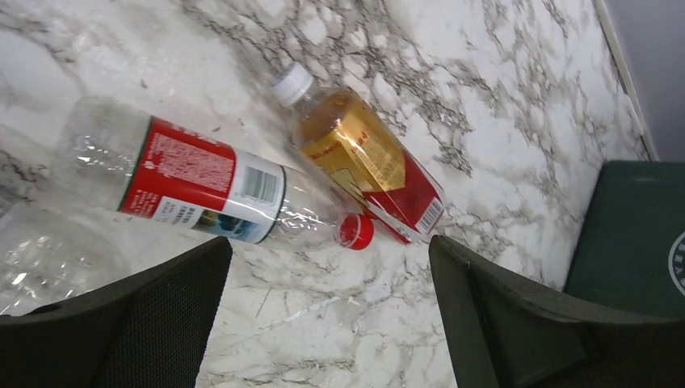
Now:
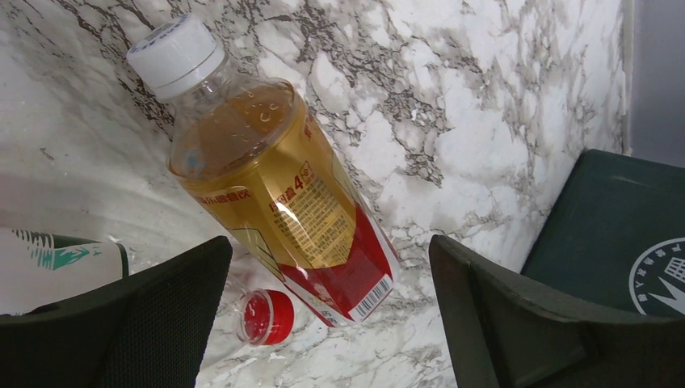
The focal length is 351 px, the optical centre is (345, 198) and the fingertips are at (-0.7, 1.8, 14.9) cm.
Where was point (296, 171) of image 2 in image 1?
[361, 128]
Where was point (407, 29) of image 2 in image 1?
[431, 59]
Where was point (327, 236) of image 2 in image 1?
[388, 168]
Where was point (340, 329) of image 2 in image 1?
[401, 288]
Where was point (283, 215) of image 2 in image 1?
[359, 154]
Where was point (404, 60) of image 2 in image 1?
[431, 79]
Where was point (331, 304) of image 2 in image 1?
[402, 219]
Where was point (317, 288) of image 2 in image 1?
[389, 206]
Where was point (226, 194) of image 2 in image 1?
[327, 148]
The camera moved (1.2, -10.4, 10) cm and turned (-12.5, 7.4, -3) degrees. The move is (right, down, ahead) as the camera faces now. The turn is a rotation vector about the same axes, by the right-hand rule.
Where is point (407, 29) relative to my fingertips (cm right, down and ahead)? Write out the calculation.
Same point in image 1: (431, 59)
Lens distortion: small
Without the rotation = (431, 59) rotated by (12.5, -7.4, 3) degrees = (401, -30)
Shift in y = -30 − 29 = -59 px
Pixels from centre = -30 − 198 = -228 px
Depth = (focal length × move down − pixels from centre × move ahead) / shift = (351 × (-10.4) − (-228) × 10) / (-59) = (-3650.4 − (-2280)) / (-59) = -1370.4 / (-59) = 23.2 cm
Right of the camera = (x − centre x) × depth / focal length = (407 − 345) × 23.2 / 351 = 4.1 cm
Down from the camera = (y − centre y) × depth / focal length = (29 − 198) × 23.2 / 351 = -11.2 cm
Offset = (right, down, depth) − fingertips = (4.1, -11.2, 23.2) − (-0.7, 1.8, 14.9) = (4.8, -13.0, 8.3) cm
Between the fingers? no
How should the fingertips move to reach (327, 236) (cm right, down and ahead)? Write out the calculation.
Same point in image 1: (388, 168)
Lens distortion: small
Without the rotation = (388, 168) rotated by (12.5, -7.4, 3) degrees = (347, 90)
Shift in y = 90 − 236 = -146 px
Pixels from centre = 90 − 198 = -108 px
Depth = (focal length × move down − pixels from centre × move ahead) / shift = (351 × (-10.4) − (-108) × 10) / (-146) = (-3650.4 − (-1080)) / (-146) = -2570.4 / (-146) = 17.6 cm
Right of the camera = (x − centre x) × depth / focal length = (327 − 345) × 17.6 / 351 = -0.9 cm
Down from the camera = (y − centre y) × depth / focal length = (236 − 198) × 17.6 / 351 = 1.9 cm
Offset = (right, down, depth) − fingertips = (-0.9, 1.9, 17.6) − (-0.7, 1.8, 14.9) = (-0.2, 0.1, 2.7) cm
Between the fingers? no
